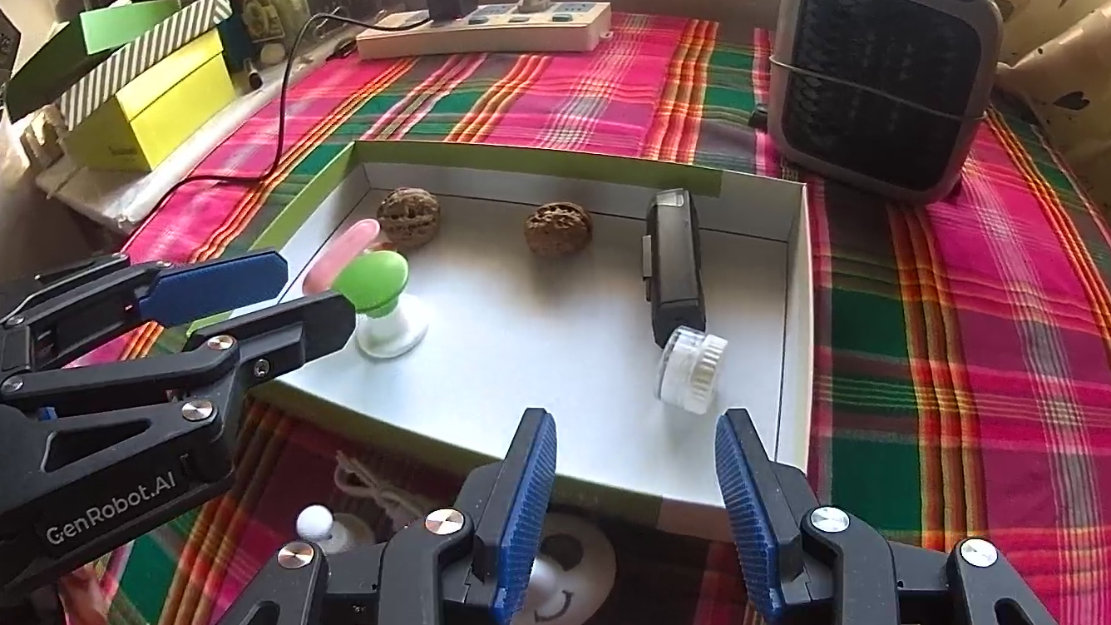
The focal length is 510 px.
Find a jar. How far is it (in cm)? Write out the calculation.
Position in the image: (688, 364)
Endpoints: (680, 408), (699, 331)
Span in pixels = √((699 - 680)² + (408 - 331)²) = 79 px
Physical span ≈ 2.6 cm
Distance from the camera = focal length · physical span / span in pixels = 510 · 2.6 / 79 = 16.8 cm
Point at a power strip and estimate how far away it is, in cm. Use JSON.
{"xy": [486, 27], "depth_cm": 39.7}
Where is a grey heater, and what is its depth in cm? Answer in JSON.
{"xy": [880, 68], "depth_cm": 21.2}
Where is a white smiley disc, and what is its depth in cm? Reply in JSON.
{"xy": [560, 577], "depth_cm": 12.1}
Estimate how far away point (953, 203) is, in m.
0.268
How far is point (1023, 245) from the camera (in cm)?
24.3
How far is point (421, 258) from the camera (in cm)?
23.2
